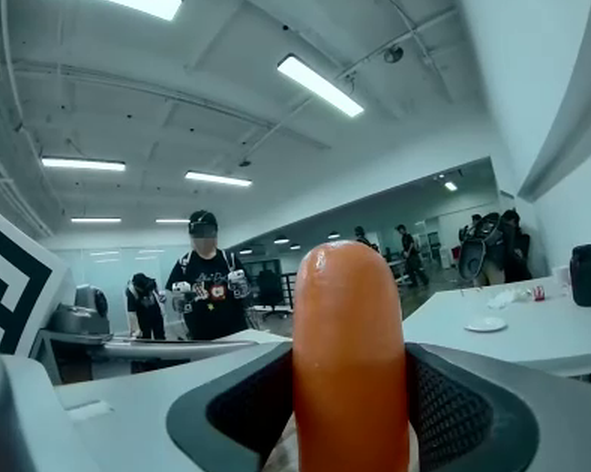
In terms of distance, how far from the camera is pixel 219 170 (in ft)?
16.737

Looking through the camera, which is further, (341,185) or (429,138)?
(341,185)

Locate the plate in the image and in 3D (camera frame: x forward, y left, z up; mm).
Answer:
(485, 325), at (604, -660, -339)

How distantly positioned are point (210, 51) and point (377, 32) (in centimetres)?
174.2

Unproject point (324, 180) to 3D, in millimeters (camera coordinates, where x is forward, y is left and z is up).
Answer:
(4397, -556, 1100)

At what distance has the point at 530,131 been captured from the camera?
2.660 feet

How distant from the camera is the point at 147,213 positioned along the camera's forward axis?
19.903ft

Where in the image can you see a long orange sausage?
[347, 409]

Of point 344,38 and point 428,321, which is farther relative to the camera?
point 344,38

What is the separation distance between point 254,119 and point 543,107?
3.345 m

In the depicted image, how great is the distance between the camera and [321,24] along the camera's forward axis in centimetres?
165.9

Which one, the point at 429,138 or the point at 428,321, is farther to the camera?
the point at 429,138

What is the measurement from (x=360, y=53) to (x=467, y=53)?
4.015 ft

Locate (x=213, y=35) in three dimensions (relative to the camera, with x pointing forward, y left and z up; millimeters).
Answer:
(1809, 911, 1934)

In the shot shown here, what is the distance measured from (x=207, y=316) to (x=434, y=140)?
3498mm

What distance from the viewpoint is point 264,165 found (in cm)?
507.4

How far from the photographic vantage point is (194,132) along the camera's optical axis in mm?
3657

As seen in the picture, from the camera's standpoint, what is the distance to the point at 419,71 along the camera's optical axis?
7.072ft

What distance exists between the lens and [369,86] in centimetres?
252.1
